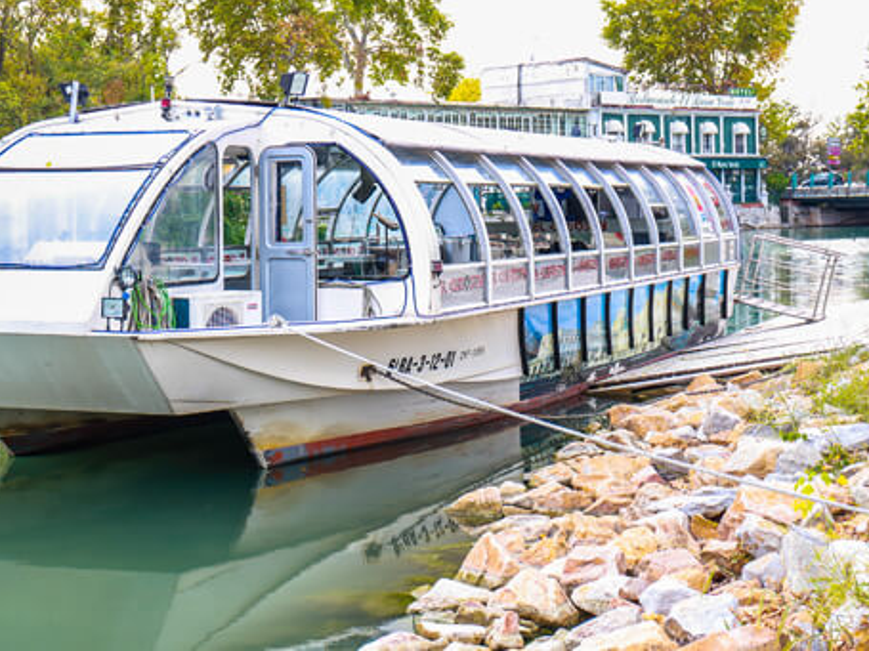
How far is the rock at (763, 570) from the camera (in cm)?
635.9
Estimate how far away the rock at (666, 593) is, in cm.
628.9
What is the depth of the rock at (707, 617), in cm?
587.5
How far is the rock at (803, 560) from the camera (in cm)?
592.2
